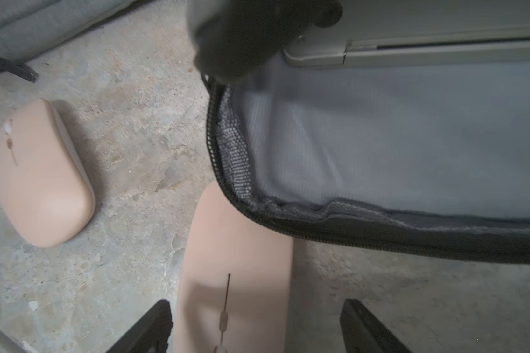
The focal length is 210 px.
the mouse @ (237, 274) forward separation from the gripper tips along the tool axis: 11 mm.
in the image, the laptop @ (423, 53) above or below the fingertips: Above.
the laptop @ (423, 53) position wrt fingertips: Right: 85 mm; up: 93 mm; forward: 66 mm.
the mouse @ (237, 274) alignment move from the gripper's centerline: Left: 11 mm; up: 4 mm.
